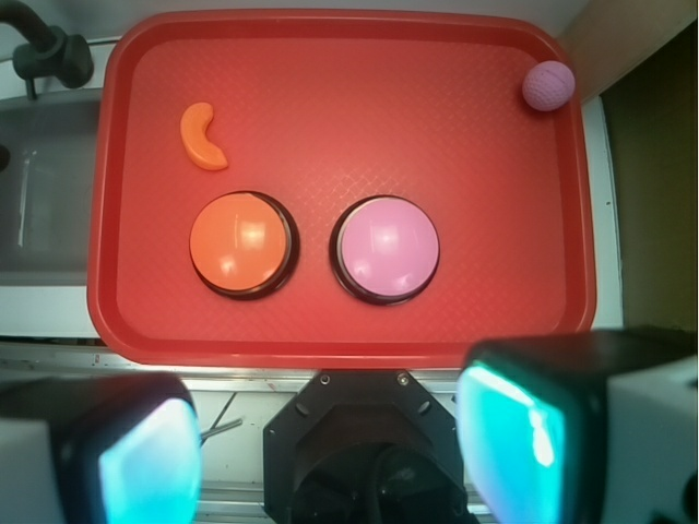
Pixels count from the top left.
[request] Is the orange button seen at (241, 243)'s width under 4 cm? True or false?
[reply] False
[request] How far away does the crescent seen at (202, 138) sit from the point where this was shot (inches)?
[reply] Roughly 11.5 in.
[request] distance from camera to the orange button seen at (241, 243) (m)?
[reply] It's about 0.266 m away.
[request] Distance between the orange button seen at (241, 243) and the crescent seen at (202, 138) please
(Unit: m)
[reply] That's roughly 0.100 m.
